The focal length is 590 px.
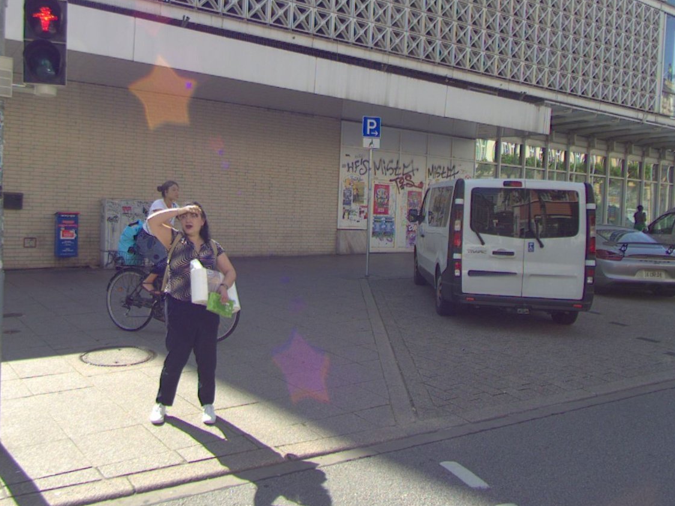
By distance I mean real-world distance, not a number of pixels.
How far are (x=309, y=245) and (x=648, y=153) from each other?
1802 centimetres

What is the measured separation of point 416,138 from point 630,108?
10.4 m

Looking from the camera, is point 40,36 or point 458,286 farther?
point 458,286

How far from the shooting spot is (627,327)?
875cm

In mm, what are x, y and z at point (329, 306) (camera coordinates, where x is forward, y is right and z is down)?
(8639, -135, 733)

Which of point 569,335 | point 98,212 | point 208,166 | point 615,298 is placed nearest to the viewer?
point 569,335

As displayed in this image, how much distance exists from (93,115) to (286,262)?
17.5ft

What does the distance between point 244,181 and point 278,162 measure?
115 cm

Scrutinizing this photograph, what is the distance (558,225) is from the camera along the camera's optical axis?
26.7 ft

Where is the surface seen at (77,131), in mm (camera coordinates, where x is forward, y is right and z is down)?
(11981, -5589, -2493)

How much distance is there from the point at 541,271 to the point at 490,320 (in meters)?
0.91

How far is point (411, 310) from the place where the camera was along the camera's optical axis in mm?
8908

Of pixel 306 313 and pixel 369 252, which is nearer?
pixel 306 313

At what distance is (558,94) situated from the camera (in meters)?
21.1

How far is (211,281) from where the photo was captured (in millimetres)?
4060

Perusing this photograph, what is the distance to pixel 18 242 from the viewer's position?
1147 centimetres

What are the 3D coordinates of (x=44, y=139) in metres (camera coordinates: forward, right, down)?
(11.58, -6.13, -2.27)

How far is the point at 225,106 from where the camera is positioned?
46.5ft

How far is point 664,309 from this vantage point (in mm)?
10448

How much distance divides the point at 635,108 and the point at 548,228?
1896 cm

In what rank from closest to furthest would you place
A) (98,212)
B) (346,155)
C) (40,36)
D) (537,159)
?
(40,36) < (98,212) < (346,155) < (537,159)

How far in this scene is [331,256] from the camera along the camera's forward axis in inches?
653

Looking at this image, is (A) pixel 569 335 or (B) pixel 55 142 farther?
(B) pixel 55 142
